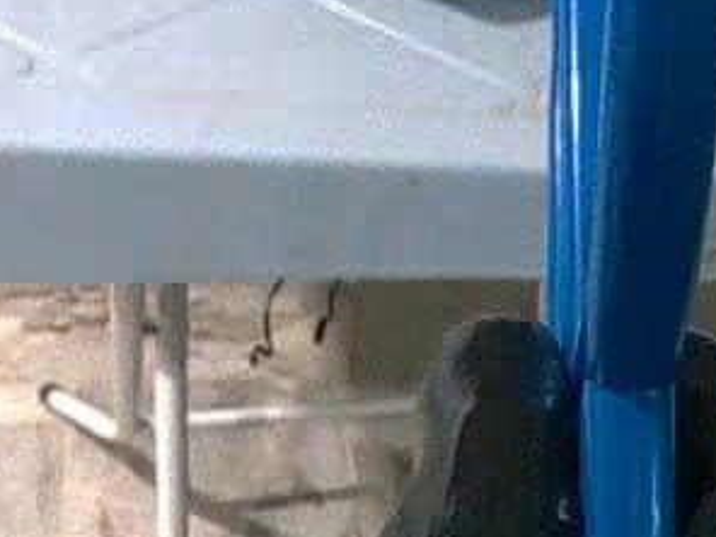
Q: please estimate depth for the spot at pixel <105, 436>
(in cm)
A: Approximately 118.8 centimetres.
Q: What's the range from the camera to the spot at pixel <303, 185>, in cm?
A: Looks like 28.8 centimetres.
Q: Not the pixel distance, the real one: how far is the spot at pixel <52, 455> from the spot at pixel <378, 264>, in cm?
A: Around 95.9 centimetres.
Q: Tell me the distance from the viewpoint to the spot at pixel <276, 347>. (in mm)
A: About 1333 millimetres from the camera.
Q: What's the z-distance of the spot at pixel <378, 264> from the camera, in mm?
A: It's about 304 millimetres away.
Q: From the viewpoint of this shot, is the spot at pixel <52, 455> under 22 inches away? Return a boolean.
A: false
